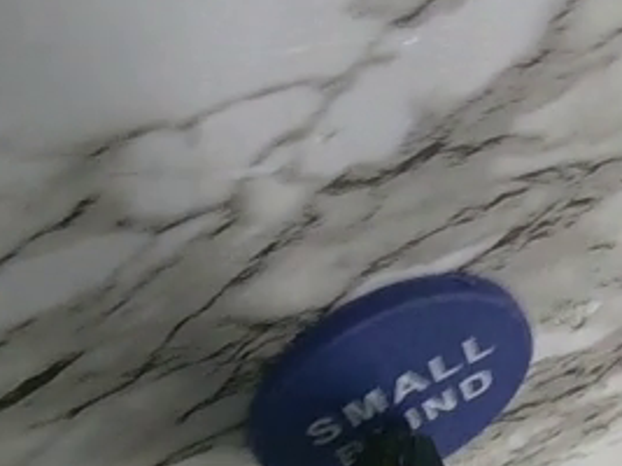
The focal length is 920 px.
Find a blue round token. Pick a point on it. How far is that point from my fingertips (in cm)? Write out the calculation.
Where the fingertips would meet: at (401, 450), depth ≈ 14.9 cm
Blue round token: at (427, 352), depth ≈ 13.7 cm
Forward = object depth - fingertip depth = 13.7 - 14.9 = -1.2 cm
Right of the fingertips ≈ 0.4 cm
Down from the fingertips ≈ -1.6 cm
Straight-line distance = √(forward² + right² + down²) = √((-1.2)² + 0.4² + (-1.6)²) = 2.0 cm
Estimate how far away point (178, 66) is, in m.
0.088
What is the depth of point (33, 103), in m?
0.084
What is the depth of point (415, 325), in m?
0.131
